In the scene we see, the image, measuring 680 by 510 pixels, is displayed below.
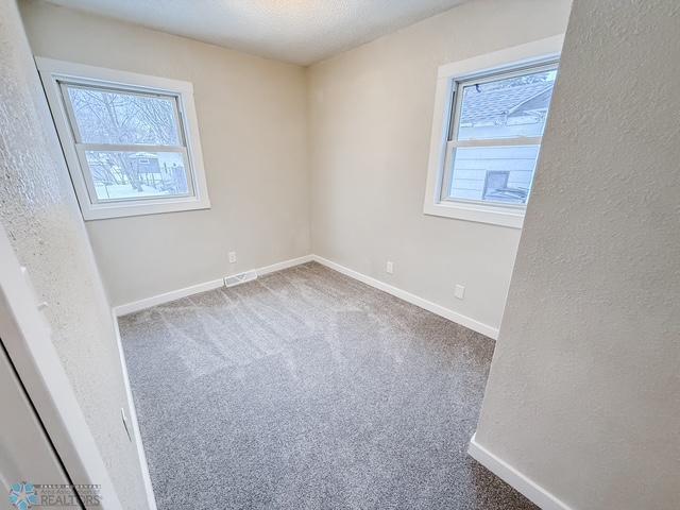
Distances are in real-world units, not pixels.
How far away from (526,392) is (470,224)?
1.39 meters

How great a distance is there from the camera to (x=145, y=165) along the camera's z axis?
246cm

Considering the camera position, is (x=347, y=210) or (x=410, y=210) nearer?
(x=410, y=210)

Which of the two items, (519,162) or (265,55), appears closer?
(519,162)

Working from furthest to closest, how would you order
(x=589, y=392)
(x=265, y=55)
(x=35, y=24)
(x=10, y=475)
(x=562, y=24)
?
(x=265, y=55)
(x=35, y=24)
(x=562, y=24)
(x=589, y=392)
(x=10, y=475)

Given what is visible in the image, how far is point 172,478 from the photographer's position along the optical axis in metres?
1.22

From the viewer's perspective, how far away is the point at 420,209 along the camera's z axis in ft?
8.10

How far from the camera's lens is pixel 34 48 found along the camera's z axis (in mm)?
1818

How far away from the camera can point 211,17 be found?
2000 millimetres

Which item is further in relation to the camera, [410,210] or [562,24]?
[410,210]

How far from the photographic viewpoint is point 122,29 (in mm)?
2070

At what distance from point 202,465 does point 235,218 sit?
7.56ft

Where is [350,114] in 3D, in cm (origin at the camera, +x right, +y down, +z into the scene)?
(11, -148, 283)

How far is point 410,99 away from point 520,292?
197 cm

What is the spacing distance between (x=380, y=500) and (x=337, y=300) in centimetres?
175

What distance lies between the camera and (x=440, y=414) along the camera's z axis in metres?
1.54

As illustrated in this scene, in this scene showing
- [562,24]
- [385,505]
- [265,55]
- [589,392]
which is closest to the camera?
[589,392]

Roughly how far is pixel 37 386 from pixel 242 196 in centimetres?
286

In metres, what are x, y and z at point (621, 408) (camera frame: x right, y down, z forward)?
(0.90, 0.49, 0.86)

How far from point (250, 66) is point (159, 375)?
2909mm

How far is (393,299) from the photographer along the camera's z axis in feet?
9.25

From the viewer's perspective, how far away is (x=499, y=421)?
1180 millimetres

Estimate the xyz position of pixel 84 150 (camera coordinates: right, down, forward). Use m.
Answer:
(-2.04, -0.84, 2.14)
